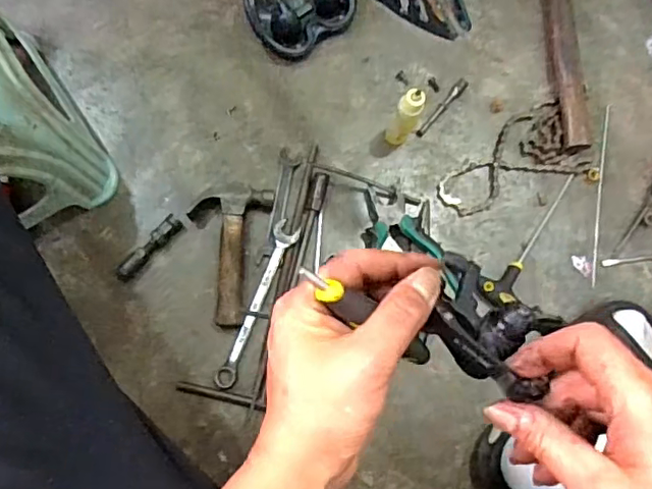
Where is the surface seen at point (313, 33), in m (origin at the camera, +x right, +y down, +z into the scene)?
(-0.017, -0.282, 0.769)

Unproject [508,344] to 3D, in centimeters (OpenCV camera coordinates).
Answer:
(9.7, 5.4, 31.5)

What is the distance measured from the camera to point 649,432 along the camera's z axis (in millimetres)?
257

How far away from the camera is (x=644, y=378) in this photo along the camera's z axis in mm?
269

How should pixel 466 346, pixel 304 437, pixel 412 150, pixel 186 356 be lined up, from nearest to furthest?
pixel 304 437, pixel 466 346, pixel 186 356, pixel 412 150

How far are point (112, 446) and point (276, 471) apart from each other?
0.151 meters

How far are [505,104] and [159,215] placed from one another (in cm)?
48.0

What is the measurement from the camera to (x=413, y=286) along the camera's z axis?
311 millimetres

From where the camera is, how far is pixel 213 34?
0.781m

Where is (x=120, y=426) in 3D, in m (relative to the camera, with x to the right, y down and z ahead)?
(-0.139, 0.123, 0.383)

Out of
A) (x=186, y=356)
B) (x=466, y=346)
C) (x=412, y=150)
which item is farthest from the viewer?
(x=412, y=150)

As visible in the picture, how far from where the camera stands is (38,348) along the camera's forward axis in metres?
0.373

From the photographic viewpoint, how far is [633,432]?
10.28 inches

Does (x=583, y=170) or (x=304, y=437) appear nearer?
(x=304, y=437)

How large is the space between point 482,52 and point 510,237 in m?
0.258

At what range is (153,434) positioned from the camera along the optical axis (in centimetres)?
39.4

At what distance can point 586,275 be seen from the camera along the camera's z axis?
74.3cm

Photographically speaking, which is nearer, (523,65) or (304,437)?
(304,437)

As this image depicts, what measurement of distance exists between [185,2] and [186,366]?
19.29 inches

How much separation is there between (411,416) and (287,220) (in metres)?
0.276

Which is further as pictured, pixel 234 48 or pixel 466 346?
pixel 234 48

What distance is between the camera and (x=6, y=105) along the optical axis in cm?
52.8

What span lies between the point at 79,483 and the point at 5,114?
0.353 meters
